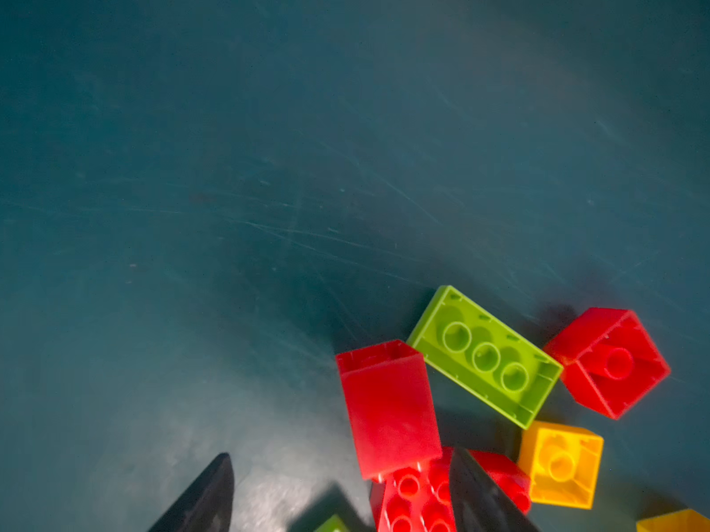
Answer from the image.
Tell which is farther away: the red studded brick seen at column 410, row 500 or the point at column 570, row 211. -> The point at column 570, row 211, it's more distant.
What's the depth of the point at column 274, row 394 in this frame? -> I'd say 13.2 centimeters.
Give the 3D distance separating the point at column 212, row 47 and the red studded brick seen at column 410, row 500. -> roughly 20.3 centimeters
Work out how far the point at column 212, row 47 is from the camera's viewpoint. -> It's about 13.6 centimeters away.
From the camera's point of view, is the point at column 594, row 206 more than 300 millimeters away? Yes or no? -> no
